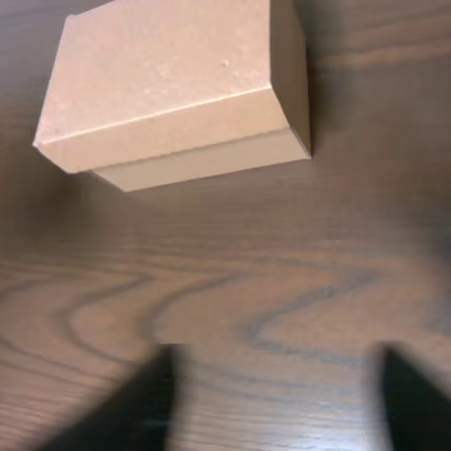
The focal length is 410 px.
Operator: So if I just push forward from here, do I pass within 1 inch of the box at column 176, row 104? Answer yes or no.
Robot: no
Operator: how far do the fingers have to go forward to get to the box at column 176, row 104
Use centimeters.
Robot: 20.6 centimeters
